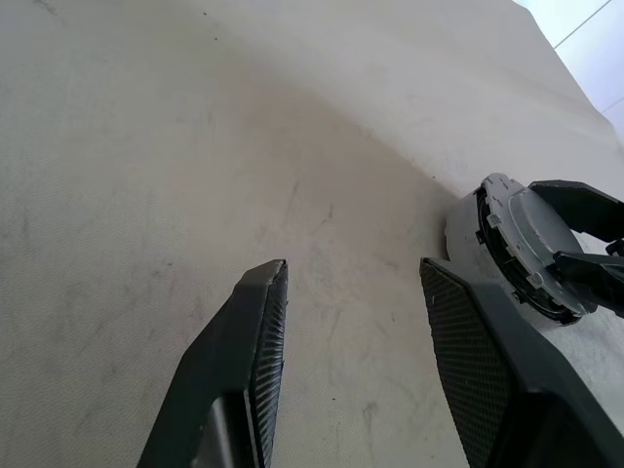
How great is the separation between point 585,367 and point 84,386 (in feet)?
0.960

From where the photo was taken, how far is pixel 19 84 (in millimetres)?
156

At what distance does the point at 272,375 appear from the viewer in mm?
75

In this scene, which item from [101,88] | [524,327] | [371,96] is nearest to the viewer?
[524,327]

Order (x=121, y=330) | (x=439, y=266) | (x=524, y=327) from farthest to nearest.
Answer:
(x=121, y=330)
(x=439, y=266)
(x=524, y=327)

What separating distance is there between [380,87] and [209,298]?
23.7 centimetres

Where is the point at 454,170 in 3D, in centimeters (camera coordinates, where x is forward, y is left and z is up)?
(30.3, -11.2, 5.3)

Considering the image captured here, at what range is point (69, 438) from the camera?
10.8 cm

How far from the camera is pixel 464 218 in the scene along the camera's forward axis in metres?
0.234

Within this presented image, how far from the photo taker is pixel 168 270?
5.84 inches

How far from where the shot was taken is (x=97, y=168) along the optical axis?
0.509 feet

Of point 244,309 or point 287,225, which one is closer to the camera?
point 244,309

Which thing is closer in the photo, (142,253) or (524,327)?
(524,327)

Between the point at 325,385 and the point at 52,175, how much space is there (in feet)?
0.443

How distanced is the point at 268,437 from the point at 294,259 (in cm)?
11.4

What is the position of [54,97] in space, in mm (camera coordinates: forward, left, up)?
(161, 110, 60)

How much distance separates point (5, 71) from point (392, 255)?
7.81 inches

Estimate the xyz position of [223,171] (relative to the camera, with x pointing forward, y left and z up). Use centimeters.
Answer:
(18.8, 4.3, 3.2)

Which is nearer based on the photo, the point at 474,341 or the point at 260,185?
the point at 474,341

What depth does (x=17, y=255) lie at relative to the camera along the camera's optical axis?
12.5 centimetres

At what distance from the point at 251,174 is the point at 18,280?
10.7 cm

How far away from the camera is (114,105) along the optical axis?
6.90 inches

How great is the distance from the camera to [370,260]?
0.675 feet
